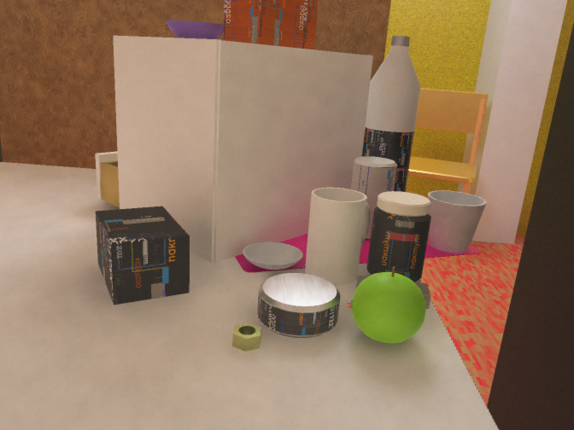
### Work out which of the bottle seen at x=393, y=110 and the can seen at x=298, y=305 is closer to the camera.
can

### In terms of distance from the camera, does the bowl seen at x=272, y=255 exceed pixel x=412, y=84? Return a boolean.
false

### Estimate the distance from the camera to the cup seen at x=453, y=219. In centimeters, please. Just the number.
71.2

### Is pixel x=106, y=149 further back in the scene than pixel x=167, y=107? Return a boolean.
true

